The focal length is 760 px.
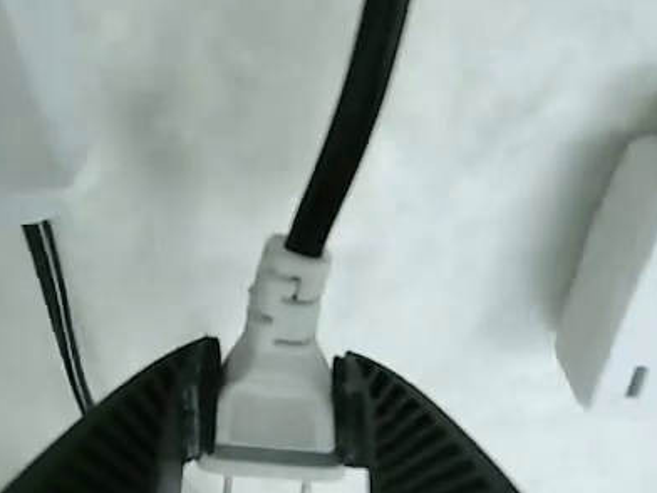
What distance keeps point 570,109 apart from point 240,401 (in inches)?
2.91

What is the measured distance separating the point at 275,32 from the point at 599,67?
5.3 centimetres

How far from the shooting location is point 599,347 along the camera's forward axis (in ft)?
0.465

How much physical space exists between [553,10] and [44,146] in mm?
82

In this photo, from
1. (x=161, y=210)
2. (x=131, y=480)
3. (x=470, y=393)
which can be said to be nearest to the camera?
(x=131, y=480)

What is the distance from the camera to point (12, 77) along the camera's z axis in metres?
0.107

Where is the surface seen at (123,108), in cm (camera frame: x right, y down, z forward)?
(-3.6, -2.4, 13.3)

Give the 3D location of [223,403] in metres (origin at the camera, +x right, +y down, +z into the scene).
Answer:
(-0.016, 0.025, 0.118)

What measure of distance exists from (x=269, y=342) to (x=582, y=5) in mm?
72

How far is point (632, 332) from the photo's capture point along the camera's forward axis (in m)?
0.135

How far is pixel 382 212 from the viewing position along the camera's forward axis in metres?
0.145

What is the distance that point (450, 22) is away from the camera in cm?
12.5

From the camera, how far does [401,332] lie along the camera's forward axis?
6.36 inches

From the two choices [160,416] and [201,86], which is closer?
[160,416]

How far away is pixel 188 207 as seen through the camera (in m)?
0.145

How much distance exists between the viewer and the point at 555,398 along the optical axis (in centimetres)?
17.1

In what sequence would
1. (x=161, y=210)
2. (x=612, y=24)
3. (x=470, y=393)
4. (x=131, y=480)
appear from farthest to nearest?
(x=470, y=393) → (x=161, y=210) → (x=612, y=24) → (x=131, y=480)

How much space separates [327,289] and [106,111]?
0.182 ft

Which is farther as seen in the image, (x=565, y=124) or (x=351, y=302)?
(x=351, y=302)

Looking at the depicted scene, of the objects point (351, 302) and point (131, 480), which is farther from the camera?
point (351, 302)

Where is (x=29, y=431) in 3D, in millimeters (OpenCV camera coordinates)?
(-72, 45, 180)

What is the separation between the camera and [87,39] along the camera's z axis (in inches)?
4.98
